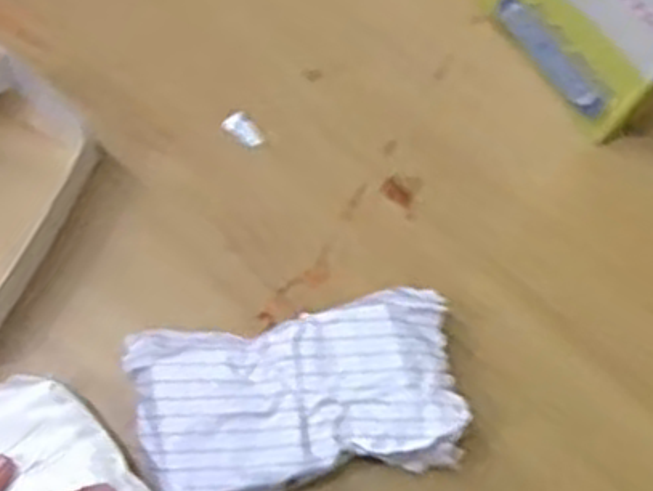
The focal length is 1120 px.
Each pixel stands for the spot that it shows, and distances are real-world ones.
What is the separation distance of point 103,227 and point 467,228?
15.6cm

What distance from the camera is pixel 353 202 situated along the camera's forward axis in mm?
481

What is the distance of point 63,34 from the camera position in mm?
489

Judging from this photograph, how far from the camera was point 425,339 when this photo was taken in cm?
43.0

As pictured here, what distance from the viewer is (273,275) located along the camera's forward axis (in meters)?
0.470

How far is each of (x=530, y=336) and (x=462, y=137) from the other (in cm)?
9.1

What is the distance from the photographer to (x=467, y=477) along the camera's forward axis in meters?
0.457

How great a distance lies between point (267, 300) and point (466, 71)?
0.449ft

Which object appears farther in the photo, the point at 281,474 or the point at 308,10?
the point at 308,10

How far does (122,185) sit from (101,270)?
1.48 inches

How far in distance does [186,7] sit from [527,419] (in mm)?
231

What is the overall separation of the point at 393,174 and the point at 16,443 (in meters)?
0.196

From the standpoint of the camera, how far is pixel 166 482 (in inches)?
16.00

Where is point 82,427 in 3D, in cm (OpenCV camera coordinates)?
(-9.0, 6.7, 40.5)

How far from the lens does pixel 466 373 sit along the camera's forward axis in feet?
1.540

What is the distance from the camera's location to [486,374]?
0.470 m

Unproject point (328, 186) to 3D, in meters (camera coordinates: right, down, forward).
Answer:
(0.000, -0.025, 0.482)

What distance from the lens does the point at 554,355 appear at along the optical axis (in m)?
0.475

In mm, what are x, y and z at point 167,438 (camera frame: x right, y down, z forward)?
(-59, 71, 409)
